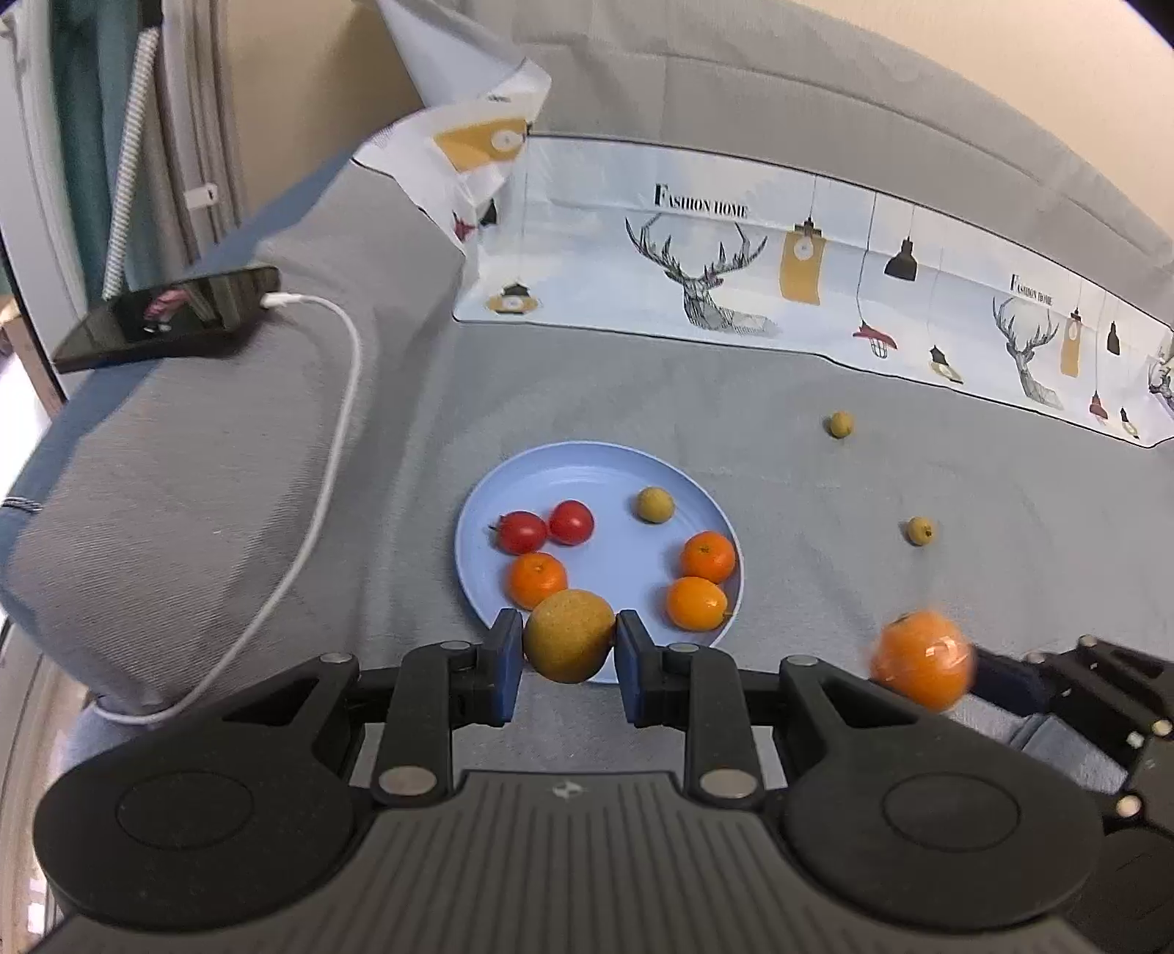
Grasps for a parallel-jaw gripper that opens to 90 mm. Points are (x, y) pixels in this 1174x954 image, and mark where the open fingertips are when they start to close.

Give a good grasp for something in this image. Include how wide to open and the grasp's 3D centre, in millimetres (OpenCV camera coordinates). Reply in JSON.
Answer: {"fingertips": [[900, 516], [935, 551]], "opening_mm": 49, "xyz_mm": [318, 40, 433]}

